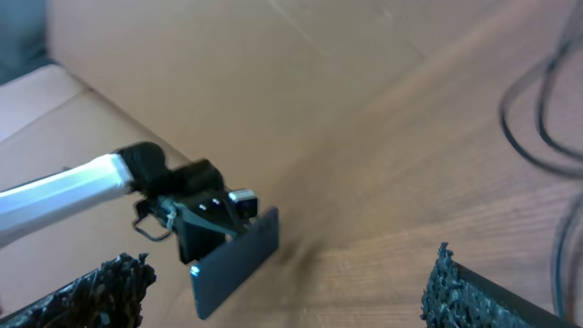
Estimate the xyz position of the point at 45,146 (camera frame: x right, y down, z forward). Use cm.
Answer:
(-74.4, -5.0, 89.4)

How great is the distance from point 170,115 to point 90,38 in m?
0.29

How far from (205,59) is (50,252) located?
68.0 cm

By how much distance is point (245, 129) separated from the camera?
34.21 inches

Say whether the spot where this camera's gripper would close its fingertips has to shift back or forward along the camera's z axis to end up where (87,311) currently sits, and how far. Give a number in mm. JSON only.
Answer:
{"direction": "back", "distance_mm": 26}

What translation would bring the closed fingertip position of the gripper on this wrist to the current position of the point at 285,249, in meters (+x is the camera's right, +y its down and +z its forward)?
(-0.006, 0.119, 0.432)

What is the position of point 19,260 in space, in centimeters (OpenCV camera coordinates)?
(-70.5, 25.5, 76.8)

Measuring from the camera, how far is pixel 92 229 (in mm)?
882

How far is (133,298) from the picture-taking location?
87mm

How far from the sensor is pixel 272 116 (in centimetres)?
79.5

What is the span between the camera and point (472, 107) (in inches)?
14.36

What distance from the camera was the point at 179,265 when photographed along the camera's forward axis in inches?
38.59

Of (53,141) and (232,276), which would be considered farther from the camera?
(53,141)

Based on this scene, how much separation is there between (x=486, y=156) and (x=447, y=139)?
0.07m

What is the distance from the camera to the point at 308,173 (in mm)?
660

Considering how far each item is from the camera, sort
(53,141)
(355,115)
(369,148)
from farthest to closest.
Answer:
(53,141), (355,115), (369,148)

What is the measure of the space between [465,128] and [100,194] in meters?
0.48

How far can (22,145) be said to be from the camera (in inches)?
33.98

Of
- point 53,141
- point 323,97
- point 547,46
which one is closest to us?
point 547,46

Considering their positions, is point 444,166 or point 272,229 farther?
point 272,229

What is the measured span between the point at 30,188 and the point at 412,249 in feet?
1.51

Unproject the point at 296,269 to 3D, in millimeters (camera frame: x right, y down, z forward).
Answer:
(12, 164, 456)

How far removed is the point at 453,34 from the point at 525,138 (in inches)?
12.38

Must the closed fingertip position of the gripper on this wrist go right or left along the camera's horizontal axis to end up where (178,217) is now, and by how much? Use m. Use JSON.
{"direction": "left", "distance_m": 0.144}

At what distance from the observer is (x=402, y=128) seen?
0.47m

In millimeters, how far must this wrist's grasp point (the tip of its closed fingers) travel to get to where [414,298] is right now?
226

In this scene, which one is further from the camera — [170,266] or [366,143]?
[170,266]
